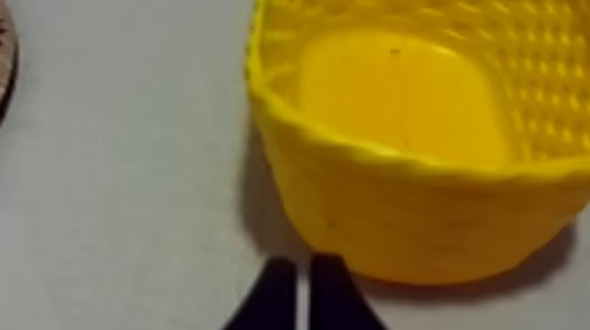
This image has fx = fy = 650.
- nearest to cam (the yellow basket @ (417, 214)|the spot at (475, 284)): yellow basket @ (417, 214)
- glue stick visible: no
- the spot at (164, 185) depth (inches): 12.9
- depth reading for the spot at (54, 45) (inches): 15.2
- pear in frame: no
